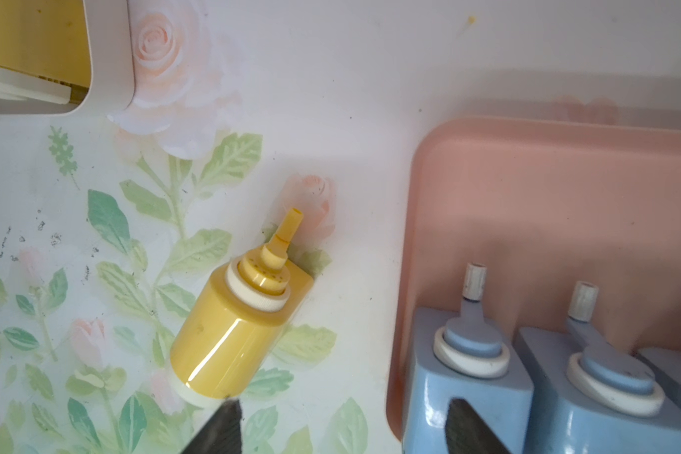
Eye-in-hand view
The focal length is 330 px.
How far is the pink tray @ (668, 217) from the end of the gripper fingers (centimetres)? A rough figure will do.
It measures 22 centimeters.

